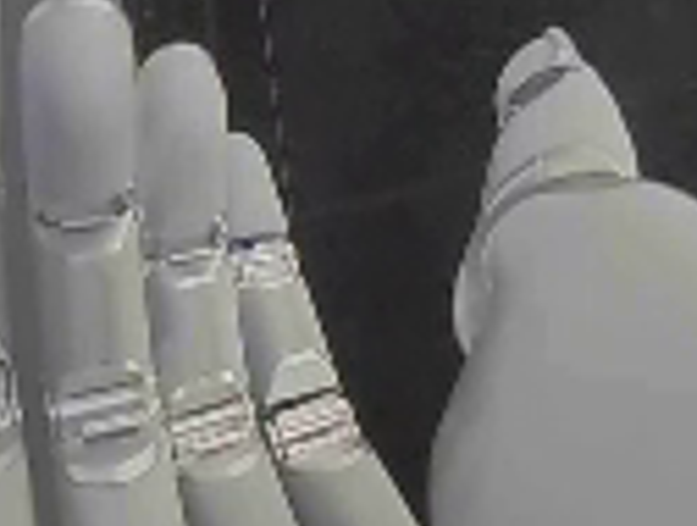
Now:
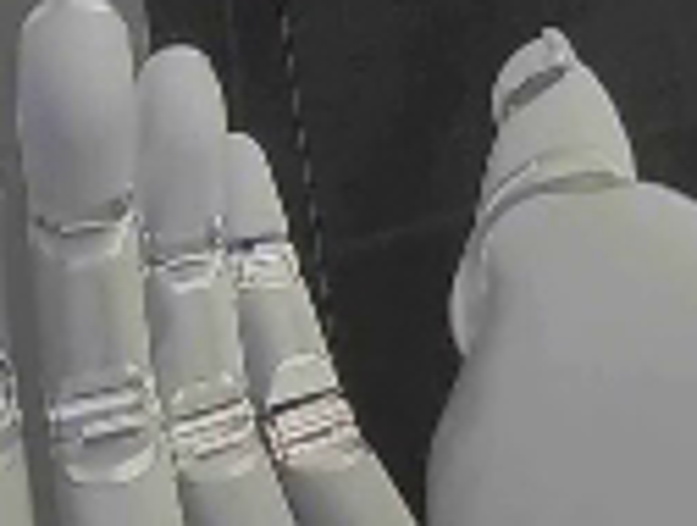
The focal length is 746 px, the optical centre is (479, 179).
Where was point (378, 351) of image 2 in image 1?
[363, 326]
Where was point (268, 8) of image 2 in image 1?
out of view
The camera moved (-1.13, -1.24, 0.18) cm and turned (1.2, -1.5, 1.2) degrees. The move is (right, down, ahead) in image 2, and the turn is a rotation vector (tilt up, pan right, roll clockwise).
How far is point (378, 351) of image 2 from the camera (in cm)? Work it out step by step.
Same point in image 1: (363, 326)
Lens distortion: too large to triangulate
Depth ≈ 89.3 cm
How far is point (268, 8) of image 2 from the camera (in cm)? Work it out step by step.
Same point in image 1: out of view, so can't triangulate
Depth ≈ 89.7 cm
